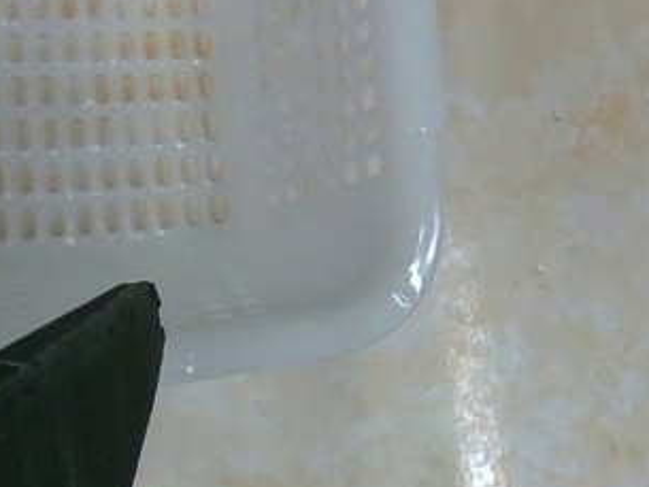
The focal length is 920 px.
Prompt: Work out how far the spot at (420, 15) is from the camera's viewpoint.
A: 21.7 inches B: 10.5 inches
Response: B: 10.5 inches

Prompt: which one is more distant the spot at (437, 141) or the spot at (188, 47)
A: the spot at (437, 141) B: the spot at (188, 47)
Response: B: the spot at (188, 47)

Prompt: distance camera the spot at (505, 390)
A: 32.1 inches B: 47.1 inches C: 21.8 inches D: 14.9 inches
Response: D: 14.9 inches

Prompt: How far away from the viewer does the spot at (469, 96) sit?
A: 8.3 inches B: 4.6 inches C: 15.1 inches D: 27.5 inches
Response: C: 15.1 inches

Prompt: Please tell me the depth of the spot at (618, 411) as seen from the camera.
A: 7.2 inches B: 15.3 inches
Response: B: 15.3 inches

